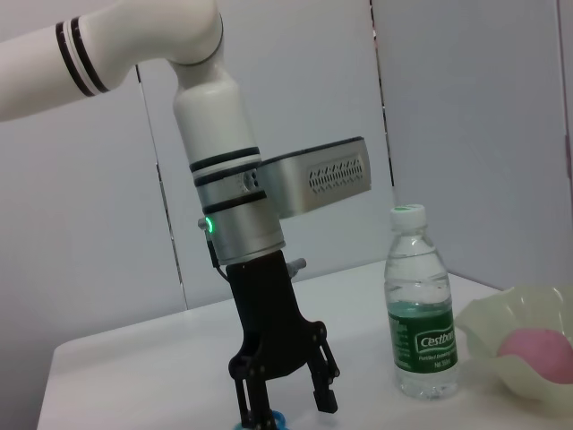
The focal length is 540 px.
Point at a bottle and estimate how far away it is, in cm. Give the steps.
Position in the image: (416, 287)
Edge pixels: (408, 205), (429, 399)
Span in pixels = sqrt((429 - 408)^2 + (399 - 205)^2) = 195 px
True span ≈ 18.0 cm
Distance = focal length * true span / span in pixels = 540 * 18.0 / 195 = 49.8 cm
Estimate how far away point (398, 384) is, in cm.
52.5
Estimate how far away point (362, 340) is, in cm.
67.0
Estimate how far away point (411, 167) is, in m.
0.929
